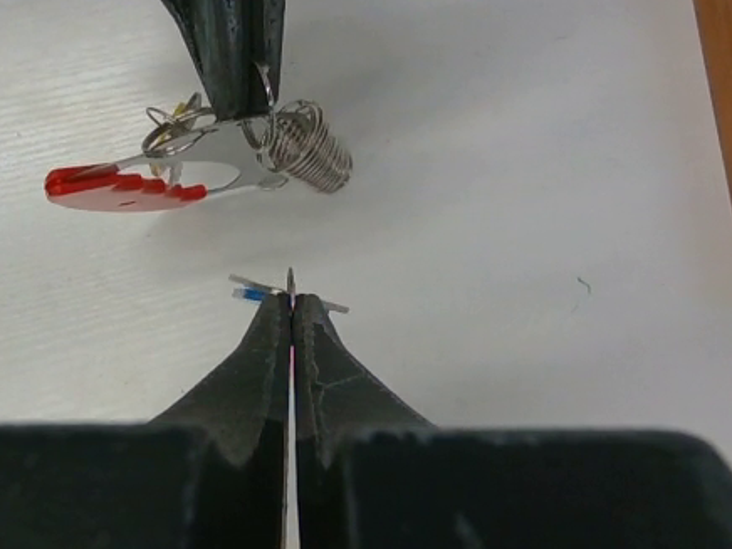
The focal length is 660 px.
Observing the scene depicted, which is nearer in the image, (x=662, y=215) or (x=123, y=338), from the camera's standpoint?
(x=123, y=338)

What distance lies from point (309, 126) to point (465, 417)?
18.9 cm

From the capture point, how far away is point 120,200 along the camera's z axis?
209 mm

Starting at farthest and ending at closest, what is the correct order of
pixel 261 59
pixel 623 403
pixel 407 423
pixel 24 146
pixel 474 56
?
pixel 623 403, pixel 474 56, pixel 24 146, pixel 261 59, pixel 407 423

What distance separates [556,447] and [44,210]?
0.294m

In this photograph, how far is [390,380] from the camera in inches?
12.40

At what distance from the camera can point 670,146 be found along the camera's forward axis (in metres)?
0.339

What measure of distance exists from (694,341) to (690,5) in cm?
17.0

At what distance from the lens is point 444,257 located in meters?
0.318

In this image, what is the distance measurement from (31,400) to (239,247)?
0.380 feet

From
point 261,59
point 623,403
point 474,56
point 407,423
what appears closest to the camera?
point 407,423

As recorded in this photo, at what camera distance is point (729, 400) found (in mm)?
349

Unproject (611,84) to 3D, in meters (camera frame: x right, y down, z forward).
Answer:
(0.122, -0.095, 0.332)

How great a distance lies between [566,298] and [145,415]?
0.208 meters

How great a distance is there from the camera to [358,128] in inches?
12.10

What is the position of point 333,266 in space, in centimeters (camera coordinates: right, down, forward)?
(-1.6, -0.4, 30.8)

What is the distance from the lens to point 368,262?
12.24 inches

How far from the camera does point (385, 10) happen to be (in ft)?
1.011

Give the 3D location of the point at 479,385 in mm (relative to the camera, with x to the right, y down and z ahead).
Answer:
(53, 52, 323)

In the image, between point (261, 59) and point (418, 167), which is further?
point (418, 167)

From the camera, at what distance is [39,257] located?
282 mm

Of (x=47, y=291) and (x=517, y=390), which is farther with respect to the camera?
(x=517, y=390)

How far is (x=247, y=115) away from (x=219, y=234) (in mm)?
154
